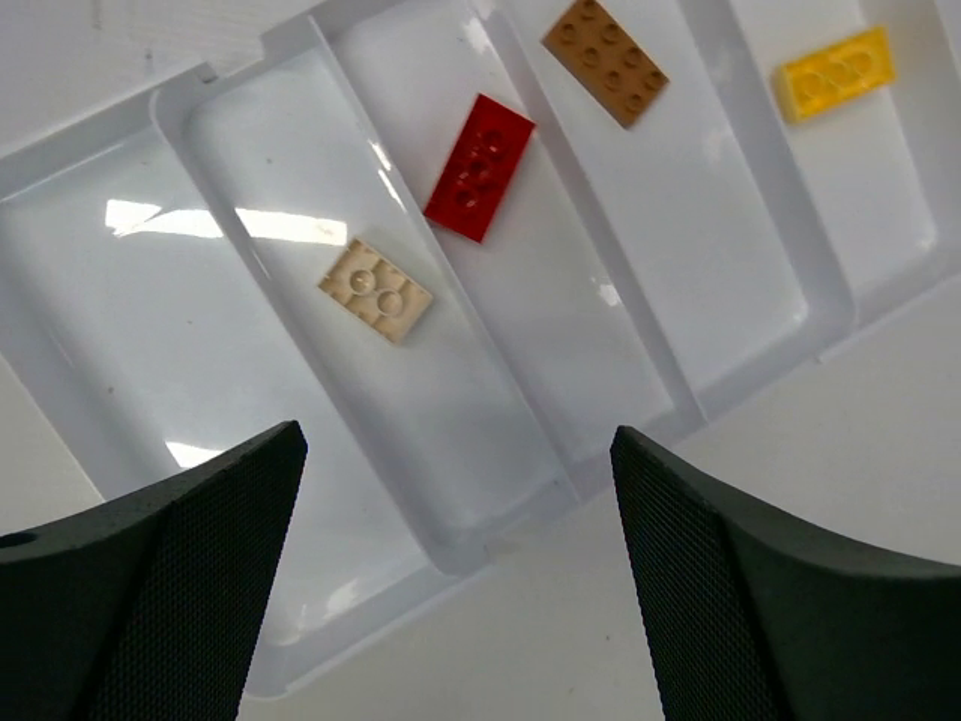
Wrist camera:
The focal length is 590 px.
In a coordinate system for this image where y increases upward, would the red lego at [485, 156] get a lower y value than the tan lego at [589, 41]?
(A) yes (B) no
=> (A) yes
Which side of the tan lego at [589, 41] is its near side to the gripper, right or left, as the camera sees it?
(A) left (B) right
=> (A) left
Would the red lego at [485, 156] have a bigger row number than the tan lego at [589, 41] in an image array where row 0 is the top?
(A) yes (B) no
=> (A) yes
